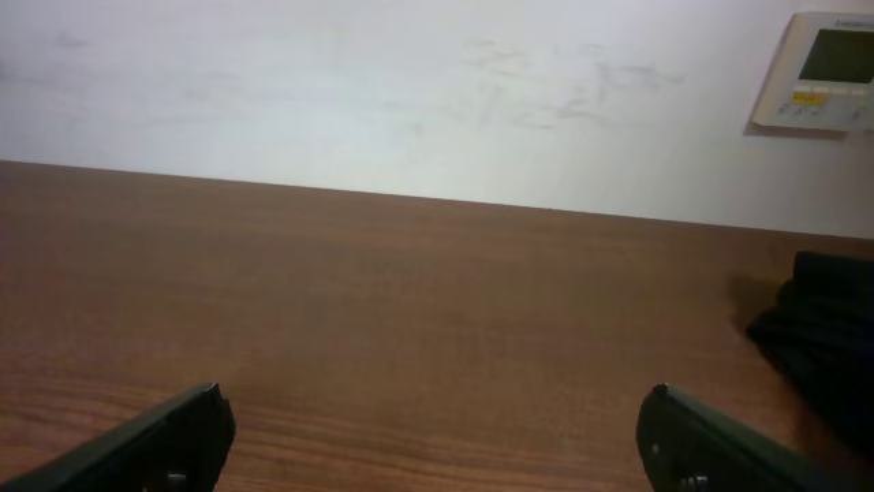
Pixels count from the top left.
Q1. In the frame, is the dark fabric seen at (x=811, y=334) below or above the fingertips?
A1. above

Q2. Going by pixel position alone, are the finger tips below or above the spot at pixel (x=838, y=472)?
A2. above

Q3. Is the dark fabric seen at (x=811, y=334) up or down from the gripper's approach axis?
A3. down

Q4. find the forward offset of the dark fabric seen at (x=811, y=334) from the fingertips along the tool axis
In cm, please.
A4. 22.2 centimeters

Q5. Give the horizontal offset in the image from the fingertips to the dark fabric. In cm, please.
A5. 30.4 centimeters right

